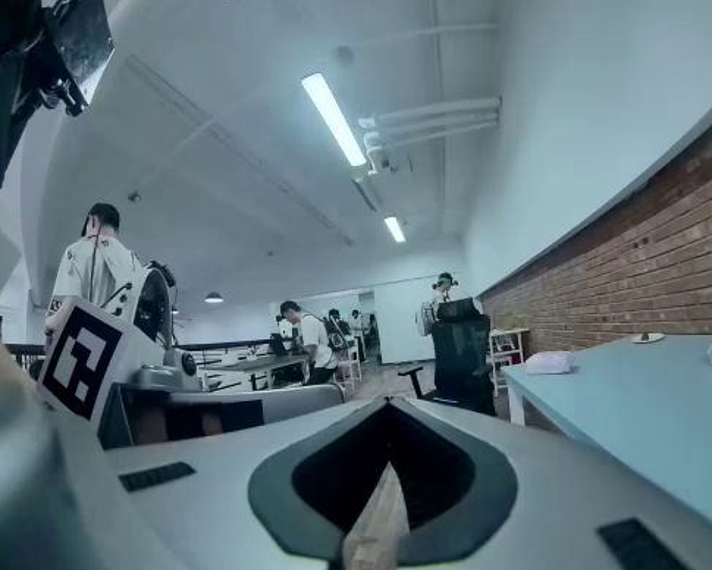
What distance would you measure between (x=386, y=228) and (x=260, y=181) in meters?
2.977

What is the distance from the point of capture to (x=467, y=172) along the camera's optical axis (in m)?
2.923

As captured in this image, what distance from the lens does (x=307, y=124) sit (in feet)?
7.648

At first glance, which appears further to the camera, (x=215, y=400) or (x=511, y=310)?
(x=511, y=310)

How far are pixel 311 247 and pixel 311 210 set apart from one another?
6.115 feet

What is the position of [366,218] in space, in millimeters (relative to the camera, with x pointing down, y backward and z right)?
(-1456, -4745, 205)

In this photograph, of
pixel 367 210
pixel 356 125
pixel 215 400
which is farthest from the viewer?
pixel 367 210

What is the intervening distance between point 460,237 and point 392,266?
188.6 cm

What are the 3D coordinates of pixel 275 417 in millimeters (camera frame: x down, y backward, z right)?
(71, -109, -46)

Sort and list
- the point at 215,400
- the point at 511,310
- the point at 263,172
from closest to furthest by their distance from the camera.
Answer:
the point at 215,400 < the point at 511,310 < the point at 263,172

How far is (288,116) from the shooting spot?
2.203 metres

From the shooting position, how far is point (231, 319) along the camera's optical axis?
5971mm

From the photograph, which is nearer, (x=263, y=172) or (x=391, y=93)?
(x=391, y=93)

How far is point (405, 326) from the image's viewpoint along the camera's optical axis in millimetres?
5190

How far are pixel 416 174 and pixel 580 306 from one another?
2795 millimetres

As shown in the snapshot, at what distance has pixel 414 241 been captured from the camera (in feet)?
17.929

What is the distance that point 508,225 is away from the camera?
202.0 cm

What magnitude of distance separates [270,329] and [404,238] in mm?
4022

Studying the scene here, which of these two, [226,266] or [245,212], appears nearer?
[245,212]

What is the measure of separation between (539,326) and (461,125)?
7.281 feet

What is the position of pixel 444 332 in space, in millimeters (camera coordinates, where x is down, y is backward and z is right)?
(401, -1732, 732)

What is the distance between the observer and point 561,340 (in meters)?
1.394

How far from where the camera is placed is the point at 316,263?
19.443ft
